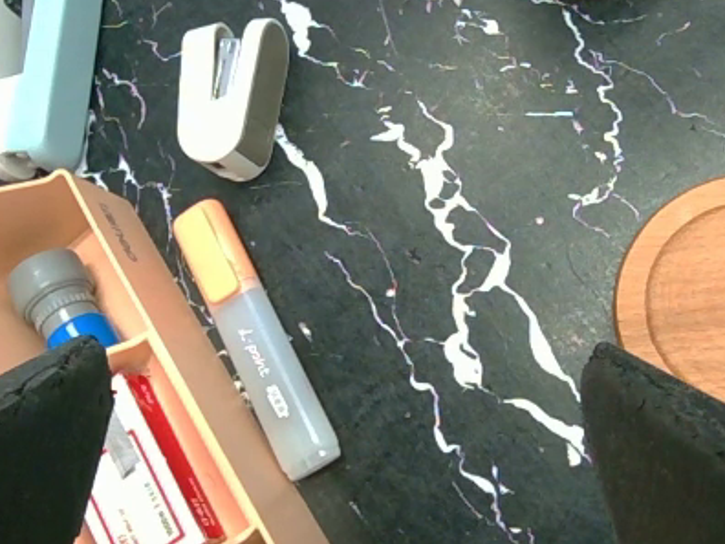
estimated depth of the marker near 257,343	11.9 in.
the marker near 257,343 → the pen organizer near 143,435 length	2.1 in.
camera depth of the pen organizer near 143,435	10.9 in.
pixel 165,416 distance from pixel 566,54	7.9 in.
distance between pixel 456,511 and pixel 277,239	5.0 in.
